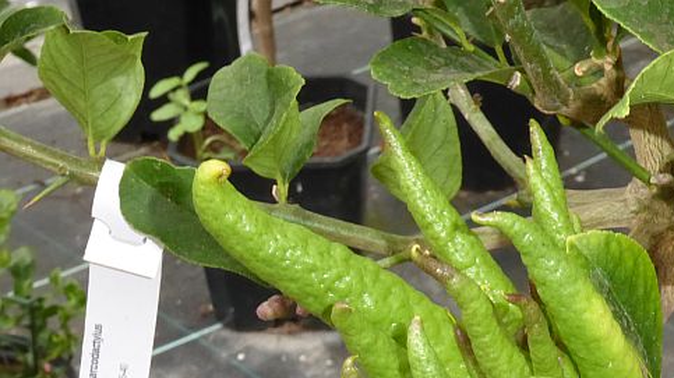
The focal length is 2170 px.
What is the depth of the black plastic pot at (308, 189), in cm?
164.2
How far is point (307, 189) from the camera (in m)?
1.567
